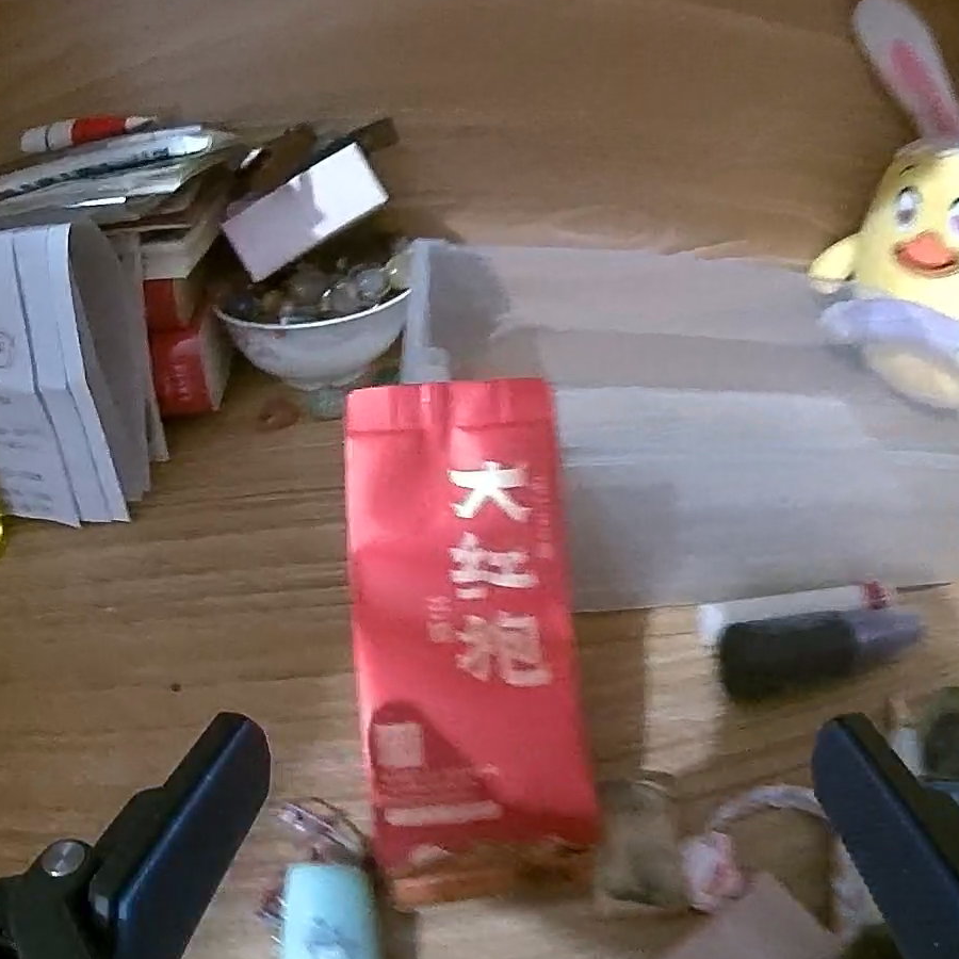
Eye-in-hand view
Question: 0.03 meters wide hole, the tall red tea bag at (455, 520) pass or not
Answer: Nope.

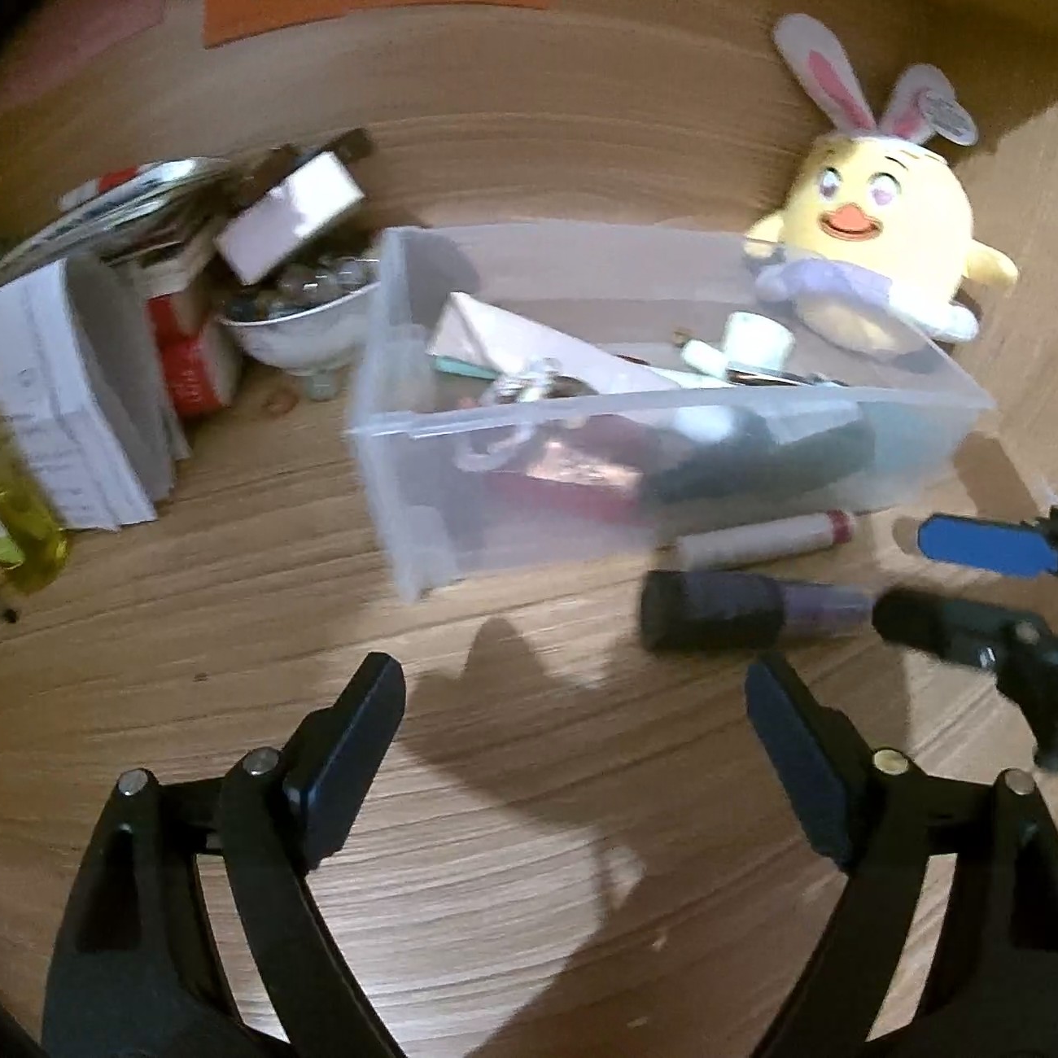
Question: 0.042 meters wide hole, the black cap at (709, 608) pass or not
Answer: Yep.

